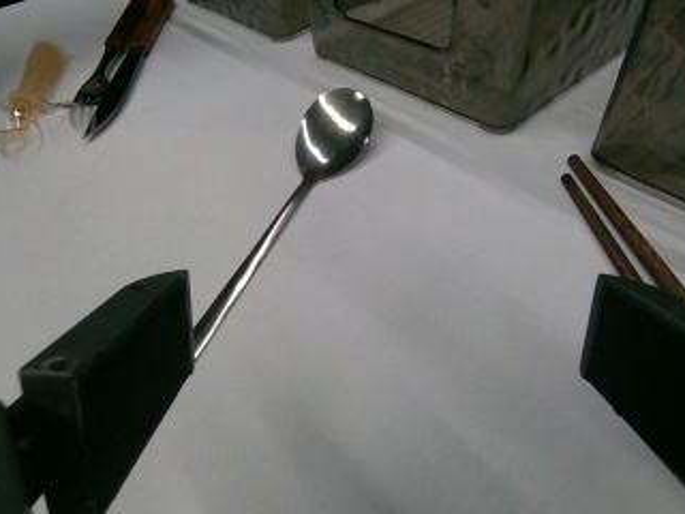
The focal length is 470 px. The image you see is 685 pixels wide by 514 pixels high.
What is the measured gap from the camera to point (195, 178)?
230 mm

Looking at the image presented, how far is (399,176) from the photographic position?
21.2 cm

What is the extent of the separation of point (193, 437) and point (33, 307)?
98 millimetres

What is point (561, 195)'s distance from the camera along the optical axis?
19.1 centimetres

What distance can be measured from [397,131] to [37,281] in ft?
0.58

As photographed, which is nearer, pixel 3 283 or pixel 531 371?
pixel 531 371

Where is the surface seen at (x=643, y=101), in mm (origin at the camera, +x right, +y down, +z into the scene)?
(111, -57, 171)

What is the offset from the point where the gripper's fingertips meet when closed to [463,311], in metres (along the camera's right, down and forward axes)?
(0.033, 0.012, 0.048)

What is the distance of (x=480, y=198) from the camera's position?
19.6 cm

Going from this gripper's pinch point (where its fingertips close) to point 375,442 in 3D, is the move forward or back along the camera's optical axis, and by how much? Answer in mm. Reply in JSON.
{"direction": "forward", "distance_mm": 22}

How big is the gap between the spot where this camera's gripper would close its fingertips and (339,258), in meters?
0.07

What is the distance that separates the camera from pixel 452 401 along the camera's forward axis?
13.9cm

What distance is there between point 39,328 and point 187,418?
0.08 m

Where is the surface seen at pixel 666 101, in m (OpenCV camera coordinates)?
(0.115, -0.055, 0.164)

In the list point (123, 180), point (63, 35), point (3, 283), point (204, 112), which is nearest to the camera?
point (3, 283)

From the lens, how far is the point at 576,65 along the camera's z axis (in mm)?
232

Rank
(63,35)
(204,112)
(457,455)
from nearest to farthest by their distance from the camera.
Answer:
1. (457,455)
2. (204,112)
3. (63,35)

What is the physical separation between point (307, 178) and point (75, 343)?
0.530 feet

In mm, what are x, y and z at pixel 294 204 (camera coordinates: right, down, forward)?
(-21, -23, 207)

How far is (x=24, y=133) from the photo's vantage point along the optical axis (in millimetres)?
276

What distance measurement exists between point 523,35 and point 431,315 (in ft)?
0.41

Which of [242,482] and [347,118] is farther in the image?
[347,118]

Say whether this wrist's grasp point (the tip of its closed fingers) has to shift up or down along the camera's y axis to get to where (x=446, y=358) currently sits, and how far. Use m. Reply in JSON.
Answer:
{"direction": "down", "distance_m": 0.026}

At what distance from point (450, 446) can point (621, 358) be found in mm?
64

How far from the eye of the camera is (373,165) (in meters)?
0.22

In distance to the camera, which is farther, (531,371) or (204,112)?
(204,112)

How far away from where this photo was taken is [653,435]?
0.07m
